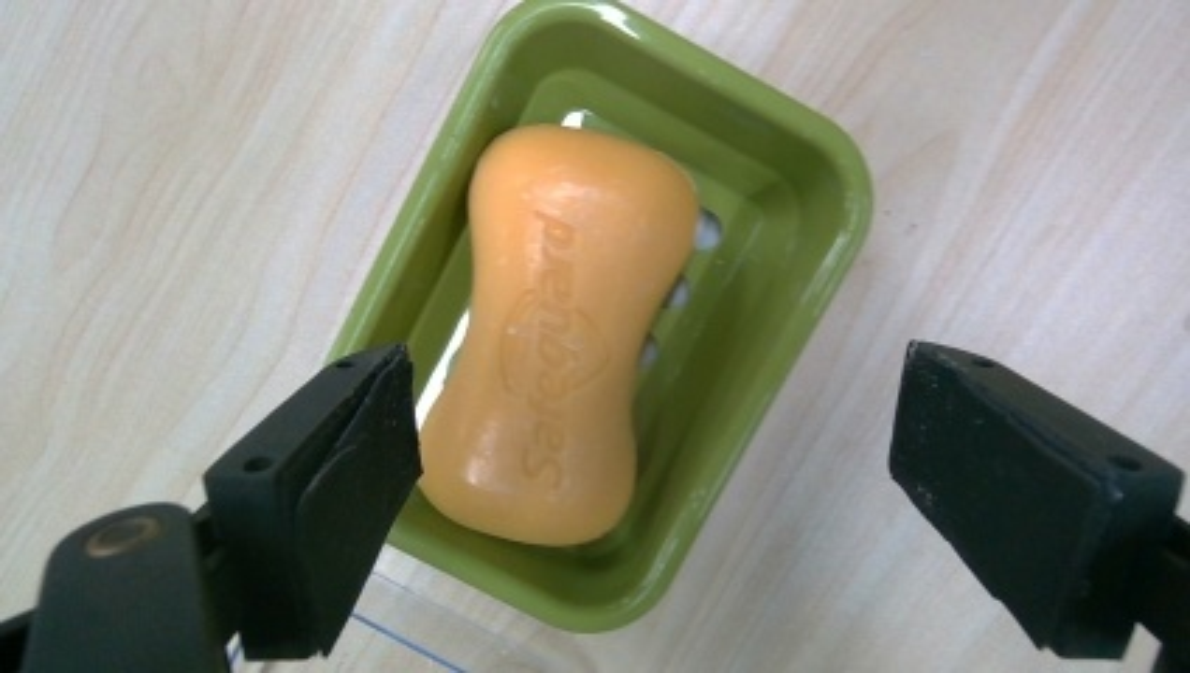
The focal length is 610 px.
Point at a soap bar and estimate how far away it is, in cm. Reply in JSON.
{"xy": [579, 200], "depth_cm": 12.3}
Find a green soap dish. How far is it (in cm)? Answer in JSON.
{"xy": [579, 65], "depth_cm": 14.6}
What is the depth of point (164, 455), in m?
0.168
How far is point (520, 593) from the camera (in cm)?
13.6
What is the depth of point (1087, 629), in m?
0.066
